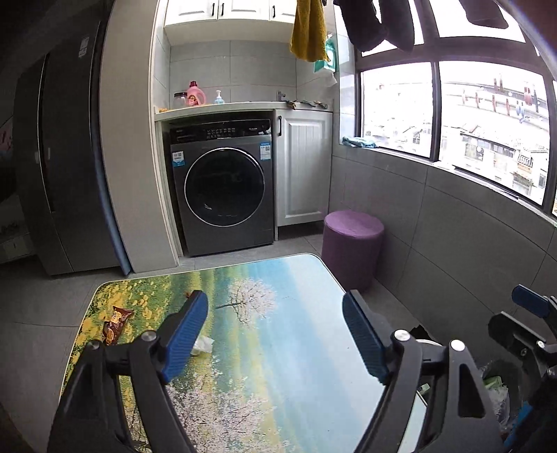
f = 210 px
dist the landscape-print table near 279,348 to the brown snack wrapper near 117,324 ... 0.30 meters
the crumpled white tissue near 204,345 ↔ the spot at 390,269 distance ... 1.01 meters
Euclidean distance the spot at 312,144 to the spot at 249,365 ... 1.31 meters
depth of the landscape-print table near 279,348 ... 0.30 meters
